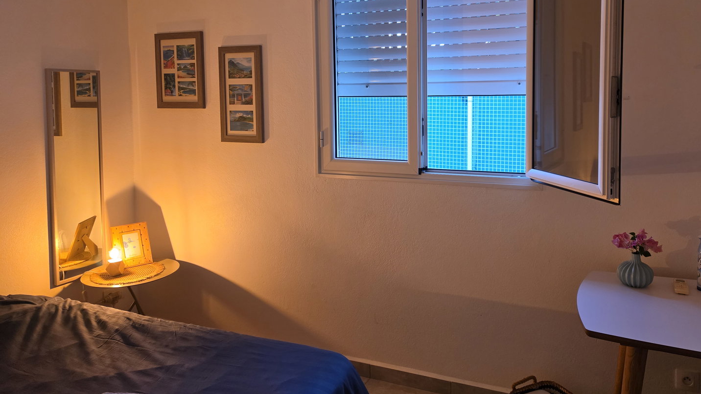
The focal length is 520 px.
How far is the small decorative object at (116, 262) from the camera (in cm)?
295.1
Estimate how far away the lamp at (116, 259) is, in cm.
295.1
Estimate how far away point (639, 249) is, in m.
2.001
